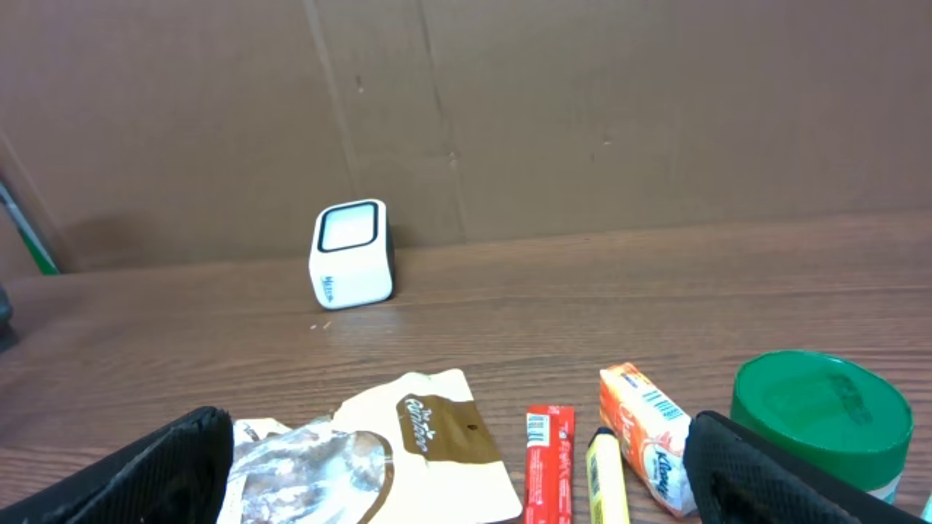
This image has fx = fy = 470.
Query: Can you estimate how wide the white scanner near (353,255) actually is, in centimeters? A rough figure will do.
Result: 9
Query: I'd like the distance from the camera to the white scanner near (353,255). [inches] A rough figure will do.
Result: 21
